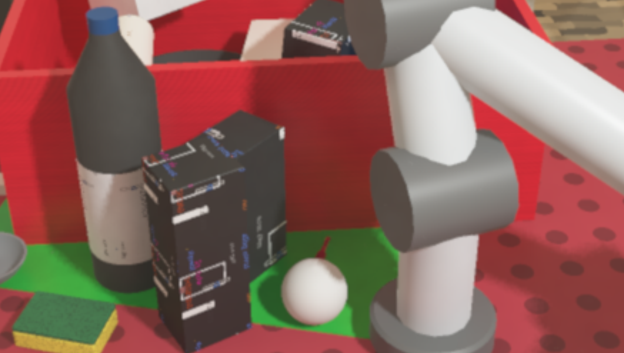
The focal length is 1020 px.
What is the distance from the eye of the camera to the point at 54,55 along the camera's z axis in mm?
1375

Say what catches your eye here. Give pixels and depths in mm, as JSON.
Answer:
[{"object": "ball", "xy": [314, 292], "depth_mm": 1017}, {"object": "sponge", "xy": [64, 325], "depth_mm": 1022}, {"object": "box", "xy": [199, 242], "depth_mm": 955}]

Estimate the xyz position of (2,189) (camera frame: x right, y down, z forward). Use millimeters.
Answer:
(-382, 16, 1245)

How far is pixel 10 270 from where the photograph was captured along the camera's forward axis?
1.090 metres

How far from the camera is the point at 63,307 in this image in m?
1.043

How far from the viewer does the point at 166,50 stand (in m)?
1.468

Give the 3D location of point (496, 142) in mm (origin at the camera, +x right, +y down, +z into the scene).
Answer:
(165, -31, 920)

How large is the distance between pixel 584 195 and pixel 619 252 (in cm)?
10.9

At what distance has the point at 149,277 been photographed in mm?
1094

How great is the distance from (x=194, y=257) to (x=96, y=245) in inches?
6.41

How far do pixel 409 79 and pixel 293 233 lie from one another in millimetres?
347

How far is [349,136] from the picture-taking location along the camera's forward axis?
1116 mm

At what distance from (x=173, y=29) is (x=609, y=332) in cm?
73.6

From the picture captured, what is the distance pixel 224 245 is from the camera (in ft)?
3.197

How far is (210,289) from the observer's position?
3.259ft
